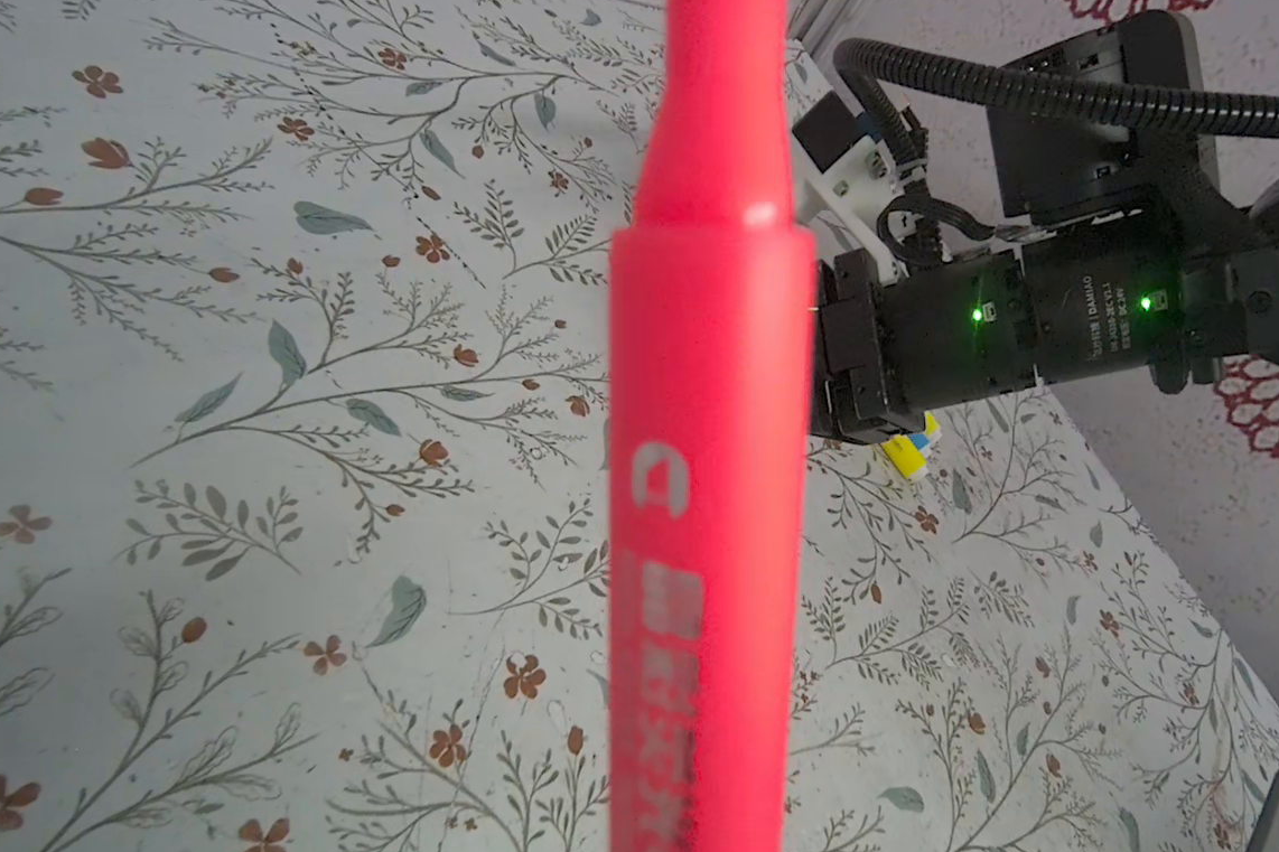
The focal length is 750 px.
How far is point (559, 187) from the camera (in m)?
0.44
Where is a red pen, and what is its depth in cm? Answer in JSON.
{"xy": [715, 258], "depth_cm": 5.0}
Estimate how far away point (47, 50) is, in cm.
31.0
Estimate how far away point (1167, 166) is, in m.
0.26
